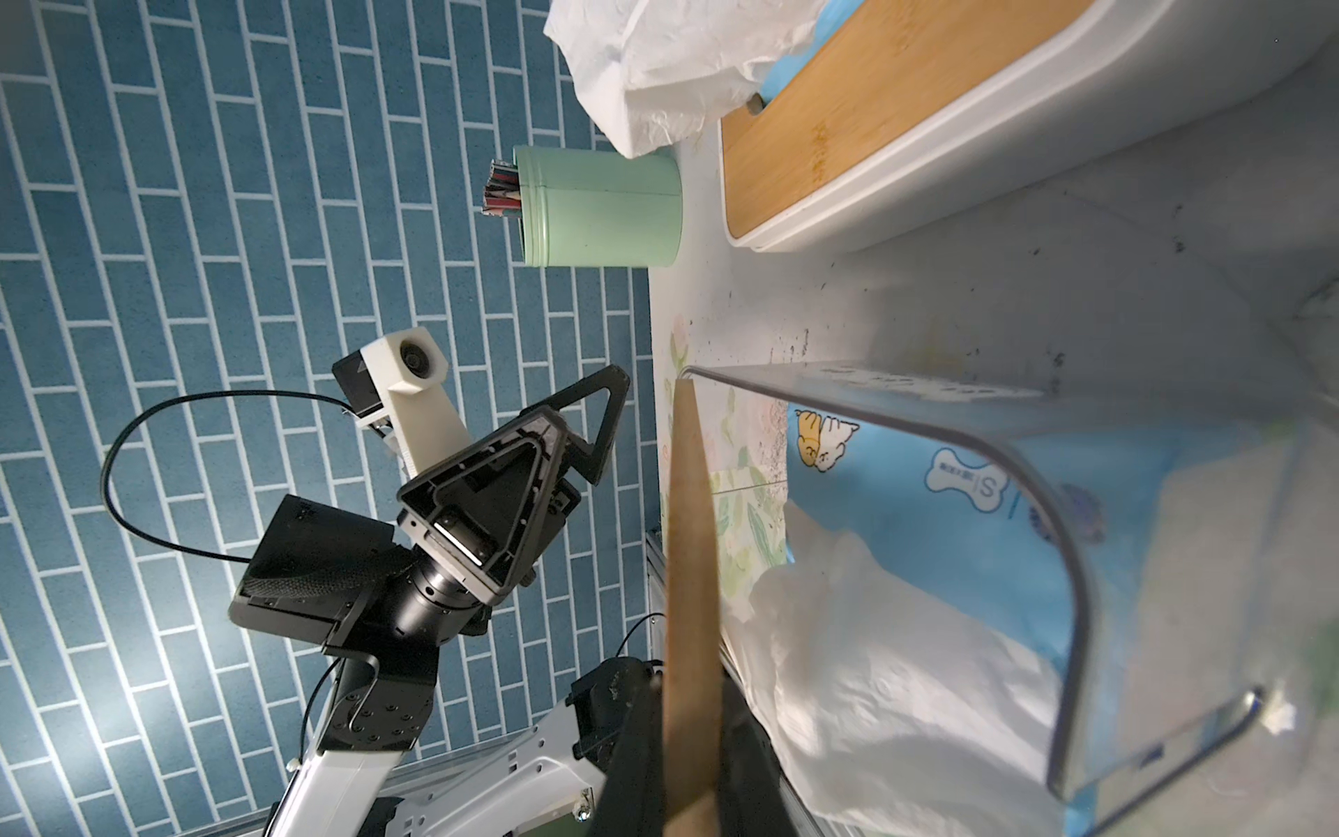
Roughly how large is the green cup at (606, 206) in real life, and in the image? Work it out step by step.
Physical size ≈ 15.4 cm
Opposite edges: (522, 206), (681, 206)
Size in the image = 681 − 522 = 159 px
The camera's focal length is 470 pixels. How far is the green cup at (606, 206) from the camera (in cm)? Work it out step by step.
Distance from the camera = focal length × physical size ÷ size in the image = 470 × 15.4 ÷ 159 = 45.5 cm
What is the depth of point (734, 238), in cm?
22.9
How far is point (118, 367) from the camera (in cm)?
50.3
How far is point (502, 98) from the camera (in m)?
0.587
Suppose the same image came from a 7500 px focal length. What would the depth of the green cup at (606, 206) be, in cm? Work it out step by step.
Distance from the camera = focal length × physical size ÷ size in the image = 7500 × 15.4 ÷ 159 = 726.4 cm
